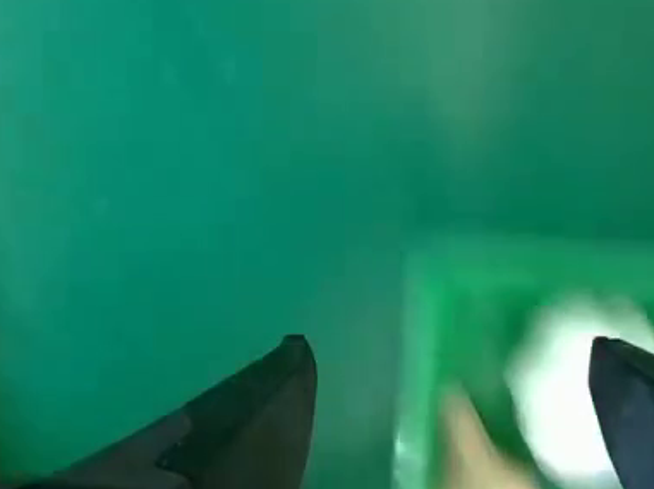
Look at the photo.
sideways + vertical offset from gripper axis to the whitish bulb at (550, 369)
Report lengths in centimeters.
Right: 4.7 cm, down: 6.0 cm

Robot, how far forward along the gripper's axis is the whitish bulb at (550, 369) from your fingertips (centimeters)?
9.6 cm

